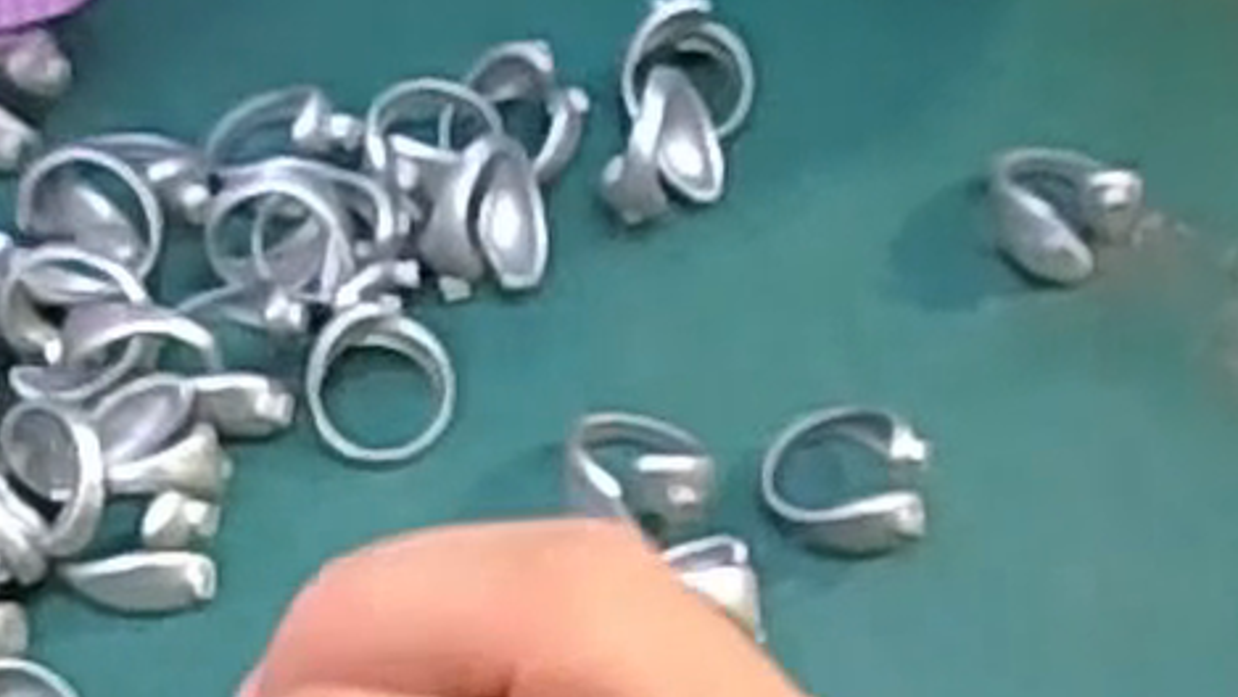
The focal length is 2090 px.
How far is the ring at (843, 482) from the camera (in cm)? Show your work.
Endpoints: (755, 482), (927, 482)
Actual span ≈ 2.8 cm
Span in the image = 927 - 755 = 172 px
Distance from the camera = focal length × actual span / span in the image = 2090 × 2.8 / 172 = 34.0 cm
